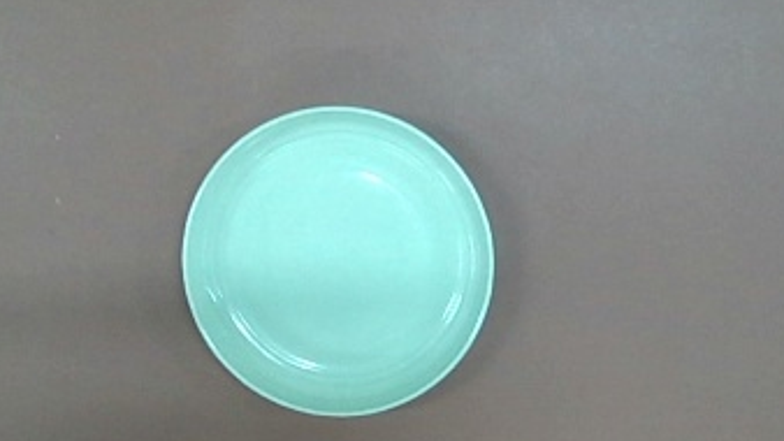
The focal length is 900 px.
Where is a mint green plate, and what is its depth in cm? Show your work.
Location: (339, 258)
Opposite edges: (182, 261), (492, 261)
Apparent size = 492 - 182 = 310 px
True size ≈ 19.8 cm
Distance from the camera = focal length * true size / apparent size = 900 * 19.8 / 310 = 57.5 cm
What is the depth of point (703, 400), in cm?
60.3
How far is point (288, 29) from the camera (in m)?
0.569
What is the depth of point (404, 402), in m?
0.610
